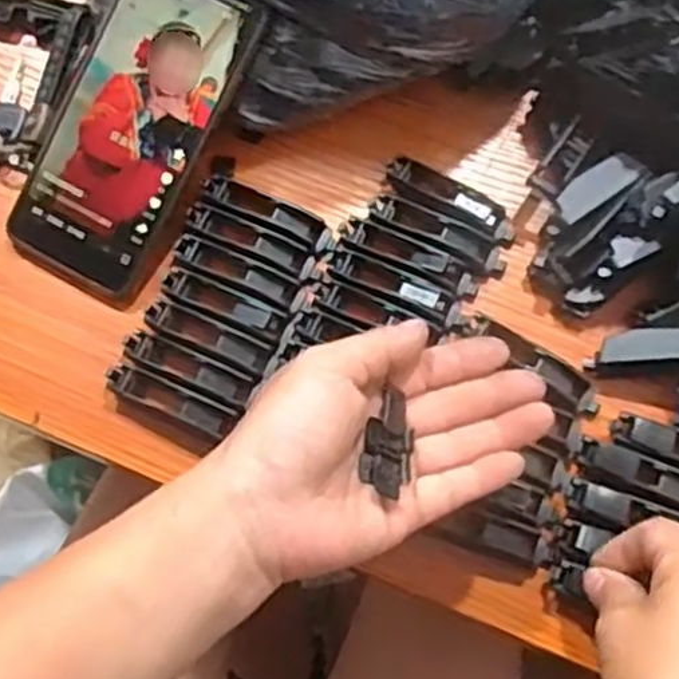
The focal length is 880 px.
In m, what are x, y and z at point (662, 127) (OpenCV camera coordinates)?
(0.157, -0.104, 0.432)

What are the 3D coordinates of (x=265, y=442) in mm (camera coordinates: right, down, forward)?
(-27, 37, 318)

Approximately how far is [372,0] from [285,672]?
25.80 inches

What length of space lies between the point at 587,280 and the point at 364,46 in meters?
0.163

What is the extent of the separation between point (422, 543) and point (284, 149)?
0.727ft

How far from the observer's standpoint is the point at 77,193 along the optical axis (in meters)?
0.447

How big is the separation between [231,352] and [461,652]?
9.49 inches

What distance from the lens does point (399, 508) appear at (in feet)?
1.153

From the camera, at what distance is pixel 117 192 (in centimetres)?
44.0

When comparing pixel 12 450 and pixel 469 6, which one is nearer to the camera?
pixel 469 6

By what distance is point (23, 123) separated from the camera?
46.9 centimetres

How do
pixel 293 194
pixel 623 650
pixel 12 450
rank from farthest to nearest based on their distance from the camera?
pixel 12 450
pixel 293 194
pixel 623 650

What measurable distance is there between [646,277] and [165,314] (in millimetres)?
246

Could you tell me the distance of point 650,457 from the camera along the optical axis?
424 mm

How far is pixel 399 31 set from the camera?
42.4cm

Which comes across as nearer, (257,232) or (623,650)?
(623,650)

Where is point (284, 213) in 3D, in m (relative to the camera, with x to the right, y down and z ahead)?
(-0.029, -0.067, 0.461)

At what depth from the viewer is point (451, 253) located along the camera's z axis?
453 millimetres

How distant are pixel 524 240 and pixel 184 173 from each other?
18.2 centimetres

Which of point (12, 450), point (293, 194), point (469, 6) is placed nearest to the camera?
point (469, 6)

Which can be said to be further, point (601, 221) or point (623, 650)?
point (601, 221)

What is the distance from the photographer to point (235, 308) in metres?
0.441

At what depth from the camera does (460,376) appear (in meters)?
0.376
